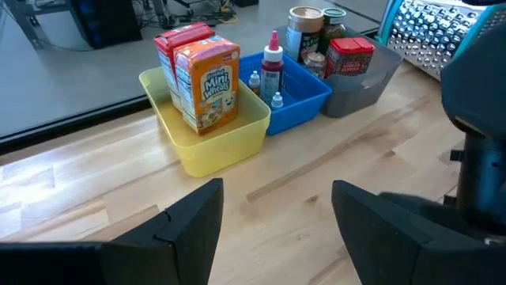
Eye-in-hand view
Query: To reach the orange box at (206, 59), which way would the grey bin at (357, 90) need to slide across the image, right or left?
Result: Left.
Query: To place the orange box at (206, 59) at the slotted blue basket at (299, 78), which direction across the image would it travel, left or right?
Result: Right.
Query: Quick one: in the image, is the spice jar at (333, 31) right of the orange box at (206, 59) or left of it?
Result: Right.
Query: Moving the orange box at (206, 59) so it sits at the spice jar: farther from the camera, or closer to the camera?
Result: Farther.
Query: Does the orange box at (206, 59) span more than 100 mm in width?
Result: No.
Query: Looking from the spice jar in the image, is the grey bin at (357, 90) up or down?
Result: Down.
